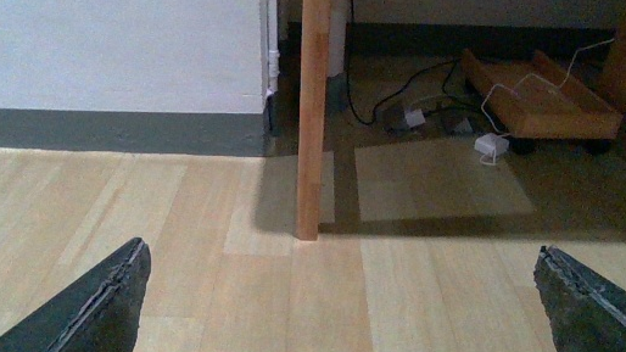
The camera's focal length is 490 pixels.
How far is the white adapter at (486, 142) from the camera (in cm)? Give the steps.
Physical span ~ 7.2 cm
Endpoints: (476, 139), (506, 150)
Apparent span = sqrt((506 - 476)**2 + (150 - 139)**2) = 32 px
Distance from the camera = focal length * physical span / apparent span = 490 * 7.2 / 32 = 110.2 cm
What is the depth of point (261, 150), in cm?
111.8
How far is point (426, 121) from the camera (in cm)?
130.5
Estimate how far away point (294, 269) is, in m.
0.834
